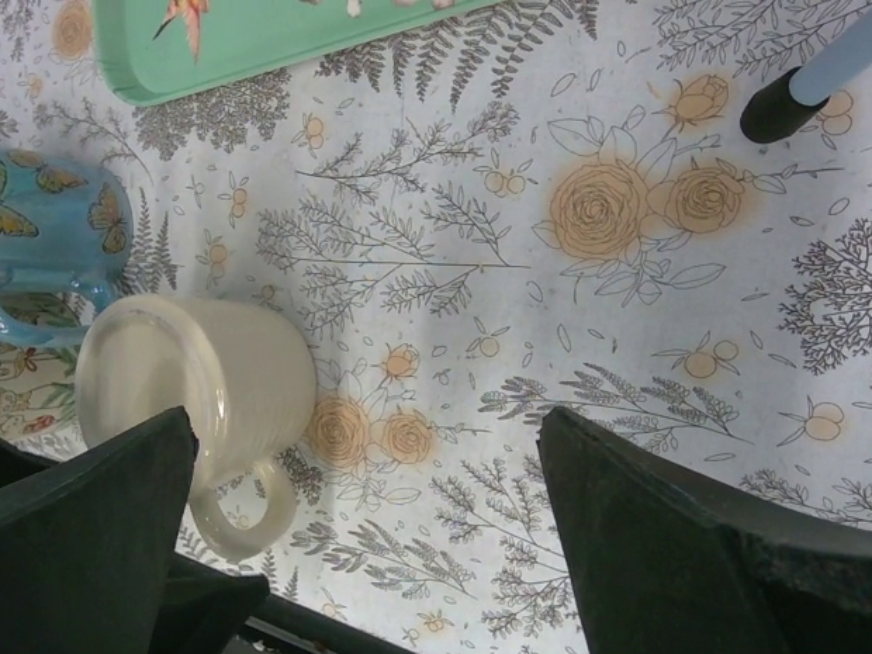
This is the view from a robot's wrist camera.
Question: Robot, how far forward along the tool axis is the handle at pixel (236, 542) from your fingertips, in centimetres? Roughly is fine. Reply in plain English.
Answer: Along where the gripper points, the separation between its tips and the handle at pixel (236, 542) is 4 cm.

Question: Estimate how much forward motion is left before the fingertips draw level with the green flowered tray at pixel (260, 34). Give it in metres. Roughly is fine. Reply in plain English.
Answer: The along-axis distance from the fingertips to the green flowered tray at pixel (260, 34) works out to 0.26 m.

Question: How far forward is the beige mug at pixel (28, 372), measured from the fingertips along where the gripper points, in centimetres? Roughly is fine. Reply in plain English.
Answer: The gripper's remaining advance to be level with the beige mug at pixel (28, 372) is 15 cm.

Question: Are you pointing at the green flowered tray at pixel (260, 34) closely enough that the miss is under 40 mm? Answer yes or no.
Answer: No

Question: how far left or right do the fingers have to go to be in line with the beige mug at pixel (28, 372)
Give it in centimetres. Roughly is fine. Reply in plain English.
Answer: The side-to-side move that centers the gripper on the beige mug at pixel (28, 372) is 21 cm to the left.

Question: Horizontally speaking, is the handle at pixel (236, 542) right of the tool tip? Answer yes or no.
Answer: No

